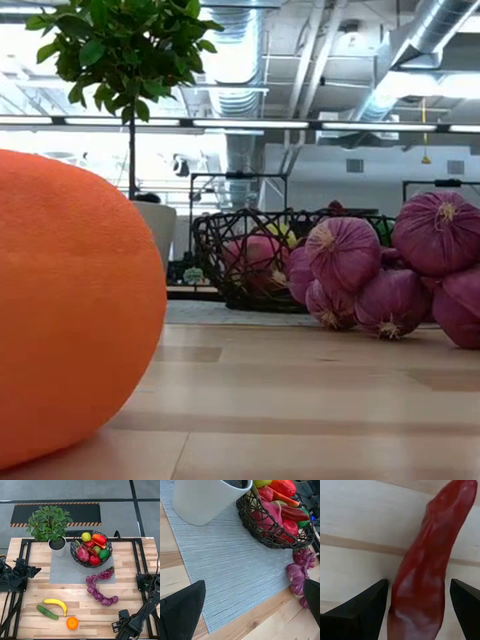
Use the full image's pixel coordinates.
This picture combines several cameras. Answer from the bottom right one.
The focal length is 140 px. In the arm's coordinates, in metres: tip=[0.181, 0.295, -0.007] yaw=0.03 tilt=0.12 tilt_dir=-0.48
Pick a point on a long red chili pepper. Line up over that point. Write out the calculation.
Long red chili pepper: at (433, 569)
Going straight down, the gripper lands at: (418, 584)
Error right in the picture: about 0.005 m
Error up in the picture: about 0.023 m
Picture right, in the arm's axes = (cos(yaw), sin(yaw)) = (cos(0.03), sin(0.03)) = (1.000, 0.030)
Picture up, in the arm's axes = (-sin(yaw), cos(yaw)) = (-0.030, 1.000)
Move = error right * picture right + error up * picture up = 0.005 * (1.000, 0.030) + 0.023 * (-0.030, 1.000) = (0.004, 0.023) m
New position = tip + move = (0.181, 0.295) + (0.004, 0.023) = (0.185, 0.318) m
Length of the move = sqrt(0.004^2 + 0.023^2) = 0.023 m
Lined up to begin with (within 0.02 m)? 0.023 >= 0.02, so no
